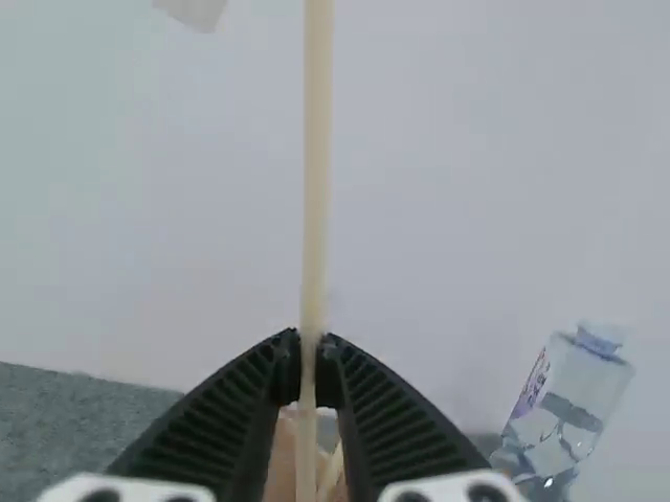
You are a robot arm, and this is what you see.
**closest to cam between pixel x=146, y=284 and pixel x=38, y=129?**
pixel x=38, y=129

**Between pixel x=403, y=212 and pixel x=473, y=36, which is further from where the shot was taken?**
pixel x=403, y=212

**Pixel x=463, y=265 is how far from pixel x=403, y=212?**
8.4 cm

**Tell me the distance from the viewpoint to pixel x=595, y=101.**
40.7 cm

**Looking at this photo, what's the depth of pixel x=146, y=346?**
44.7 cm

**Roughly how far is pixel x=473, y=36 from pixel x=38, y=129 in the actual scene?**
34.1 cm

**How far off is pixel x=463, y=265 from whoever took this picture?**
46.7 cm

**How far is pixel x=146, y=284 away from pixel x=146, y=346?**
6.4 cm

